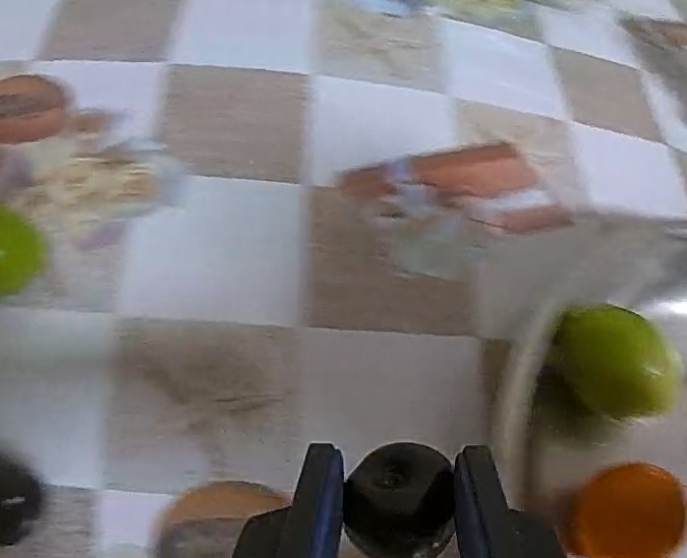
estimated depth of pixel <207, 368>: 21.0 cm
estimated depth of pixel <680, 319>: 25.3 cm
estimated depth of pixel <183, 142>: 25.1 cm
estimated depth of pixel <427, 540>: 12.0 cm
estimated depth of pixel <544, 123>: 29.6 cm
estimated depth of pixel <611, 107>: 31.6 cm
